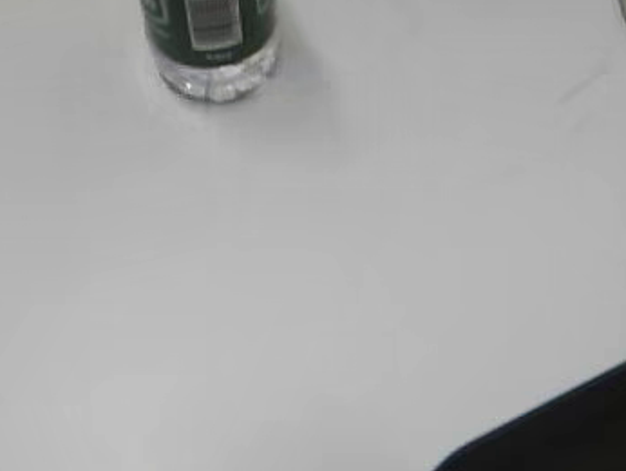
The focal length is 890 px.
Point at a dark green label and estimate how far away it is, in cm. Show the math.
Pixel: (210, 19)
Opposite edges: (144, 12), (274, 1)
Size in pixels = √((274 - 144)² + (12 - 1)²) = 130 px
Actual size ≈ 5.2 cm
Depth = focal length × actual size / size in pixels = 890 × 5.2 / 130 = 35.6 cm
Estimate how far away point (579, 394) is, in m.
0.36
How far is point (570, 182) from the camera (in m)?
0.39
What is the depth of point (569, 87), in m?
0.41
